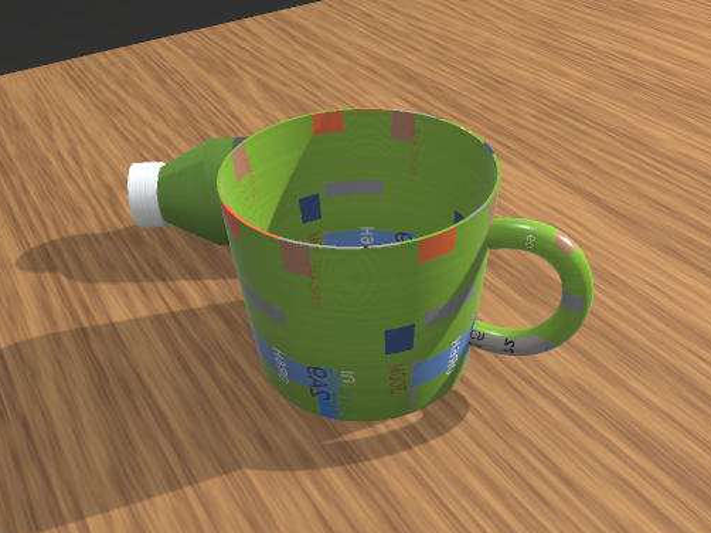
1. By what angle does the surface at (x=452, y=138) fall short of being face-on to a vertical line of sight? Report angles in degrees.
88
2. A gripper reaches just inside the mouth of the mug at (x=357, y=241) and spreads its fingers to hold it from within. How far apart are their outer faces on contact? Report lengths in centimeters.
9
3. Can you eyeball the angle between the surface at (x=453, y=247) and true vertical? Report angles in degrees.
2
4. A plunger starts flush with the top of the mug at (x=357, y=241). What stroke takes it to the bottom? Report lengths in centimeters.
8
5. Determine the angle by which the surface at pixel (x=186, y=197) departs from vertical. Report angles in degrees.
22
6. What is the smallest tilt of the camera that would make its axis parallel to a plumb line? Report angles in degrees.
54
